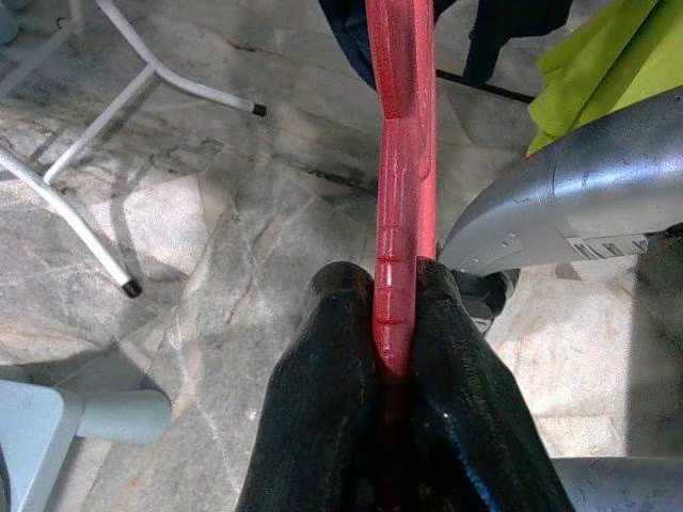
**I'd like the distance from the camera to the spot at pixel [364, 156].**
The depth is 97 centimetres.

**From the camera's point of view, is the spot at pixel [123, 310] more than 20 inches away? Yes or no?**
yes

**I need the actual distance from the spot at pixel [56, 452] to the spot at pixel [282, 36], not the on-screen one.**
Approximately 102 centimetres.

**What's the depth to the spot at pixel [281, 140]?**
I'd estimate 97 centimetres.

